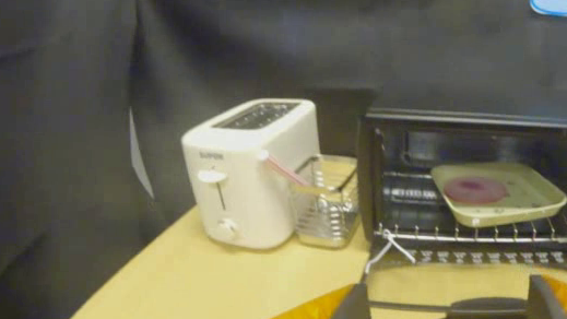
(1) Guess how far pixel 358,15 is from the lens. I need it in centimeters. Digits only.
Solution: 63.9
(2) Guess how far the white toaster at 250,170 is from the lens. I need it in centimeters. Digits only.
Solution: 43.0
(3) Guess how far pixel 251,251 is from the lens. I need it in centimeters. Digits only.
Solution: 48.9
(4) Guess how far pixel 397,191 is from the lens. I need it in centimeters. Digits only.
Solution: 49.4
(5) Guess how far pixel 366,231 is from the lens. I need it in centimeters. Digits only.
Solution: 42.9
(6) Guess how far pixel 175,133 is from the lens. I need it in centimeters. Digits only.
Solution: 91.1
